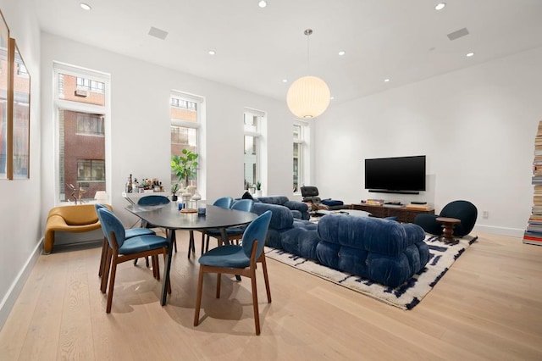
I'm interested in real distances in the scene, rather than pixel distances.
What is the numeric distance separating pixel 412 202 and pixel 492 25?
3.52m

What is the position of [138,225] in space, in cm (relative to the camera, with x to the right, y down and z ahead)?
(-258, 88, 479)

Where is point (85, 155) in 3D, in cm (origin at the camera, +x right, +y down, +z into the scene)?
(-336, -45, 443)

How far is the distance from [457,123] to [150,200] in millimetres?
6160

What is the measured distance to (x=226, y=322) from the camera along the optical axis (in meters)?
1.85

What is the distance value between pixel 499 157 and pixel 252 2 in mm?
5226

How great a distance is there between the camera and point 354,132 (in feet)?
23.5

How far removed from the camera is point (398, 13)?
10.9 ft

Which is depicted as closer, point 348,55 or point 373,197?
point 348,55

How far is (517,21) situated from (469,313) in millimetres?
4201

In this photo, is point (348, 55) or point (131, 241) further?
point (348, 55)

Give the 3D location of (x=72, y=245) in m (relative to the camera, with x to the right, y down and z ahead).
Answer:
(-3.17, 1.03, 3.92)

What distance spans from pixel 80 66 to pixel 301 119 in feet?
18.3

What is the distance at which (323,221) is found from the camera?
2.88m

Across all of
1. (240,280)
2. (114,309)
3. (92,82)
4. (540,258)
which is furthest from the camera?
(92,82)

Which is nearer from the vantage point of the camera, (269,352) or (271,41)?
(269,352)

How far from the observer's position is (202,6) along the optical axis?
323cm

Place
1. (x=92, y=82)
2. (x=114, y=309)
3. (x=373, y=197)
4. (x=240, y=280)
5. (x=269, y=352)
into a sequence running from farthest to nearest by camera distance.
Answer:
1. (x=373, y=197)
2. (x=92, y=82)
3. (x=240, y=280)
4. (x=114, y=309)
5. (x=269, y=352)

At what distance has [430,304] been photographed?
2.13 meters

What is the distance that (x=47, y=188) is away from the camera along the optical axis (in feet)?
12.9

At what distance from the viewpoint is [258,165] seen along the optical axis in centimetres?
706

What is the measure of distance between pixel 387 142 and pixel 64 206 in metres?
6.98

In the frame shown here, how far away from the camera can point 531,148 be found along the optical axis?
4.42m
